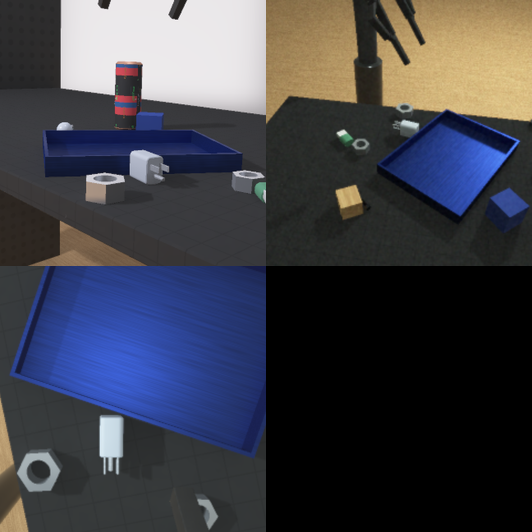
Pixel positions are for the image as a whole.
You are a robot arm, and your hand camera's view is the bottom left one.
Need depth of the charger located at (x=111, y=438) from the camera. [inches]
About 12.0 in.

What's the camera's distance to the nut located at (x=33, y=480) in inches?
About 12.5 in.

distance camera the tray located at (x=164, y=326)
[inches]
About 13.2 in.

